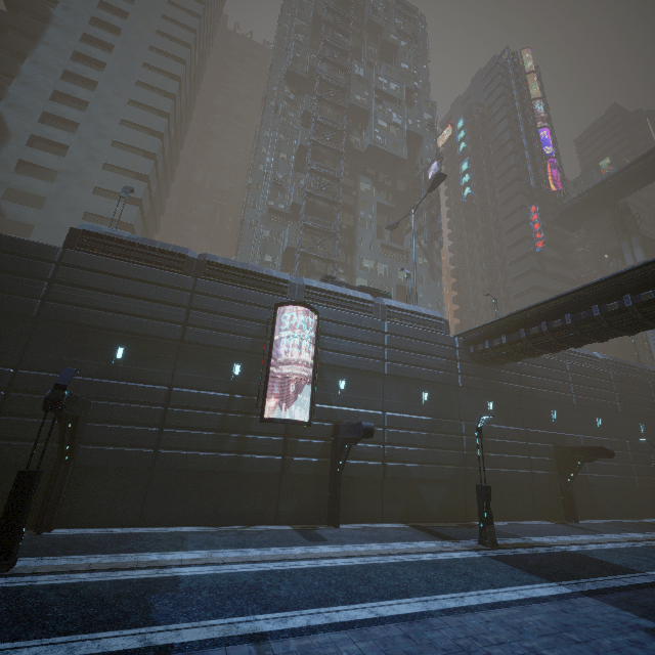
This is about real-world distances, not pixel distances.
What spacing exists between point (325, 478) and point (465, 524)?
9.01 metres

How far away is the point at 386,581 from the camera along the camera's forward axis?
9906mm

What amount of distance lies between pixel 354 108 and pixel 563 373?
4189 cm

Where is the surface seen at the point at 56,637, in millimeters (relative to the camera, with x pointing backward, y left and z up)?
(-6188, 5114, -5849)

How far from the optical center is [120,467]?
1416 centimetres

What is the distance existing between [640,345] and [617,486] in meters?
41.9

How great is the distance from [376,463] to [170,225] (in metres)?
65.8

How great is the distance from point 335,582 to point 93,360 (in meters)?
13.7

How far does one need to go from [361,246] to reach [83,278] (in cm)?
3180

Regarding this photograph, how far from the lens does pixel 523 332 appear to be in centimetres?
1967

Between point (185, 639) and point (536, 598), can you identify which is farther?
point (536, 598)

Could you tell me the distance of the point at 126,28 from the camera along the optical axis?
37781mm

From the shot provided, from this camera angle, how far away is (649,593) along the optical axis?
10453mm

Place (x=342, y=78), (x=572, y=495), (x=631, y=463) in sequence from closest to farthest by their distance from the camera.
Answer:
(x=572, y=495) < (x=631, y=463) < (x=342, y=78)

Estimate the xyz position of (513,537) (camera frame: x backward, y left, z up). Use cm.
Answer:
(-1670, -947, -1073)

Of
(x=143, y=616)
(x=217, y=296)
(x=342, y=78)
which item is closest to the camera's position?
(x=143, y=616)

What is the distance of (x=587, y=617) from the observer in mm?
8469

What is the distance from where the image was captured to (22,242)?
49.9 ft

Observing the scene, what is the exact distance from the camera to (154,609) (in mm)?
7414

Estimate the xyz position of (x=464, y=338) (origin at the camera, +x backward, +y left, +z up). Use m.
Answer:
(-24.00, -10.01, -0.79)

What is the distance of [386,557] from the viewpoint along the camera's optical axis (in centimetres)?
1224

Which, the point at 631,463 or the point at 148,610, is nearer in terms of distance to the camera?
the point at 148,610

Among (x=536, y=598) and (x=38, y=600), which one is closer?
(x=38, y=600)
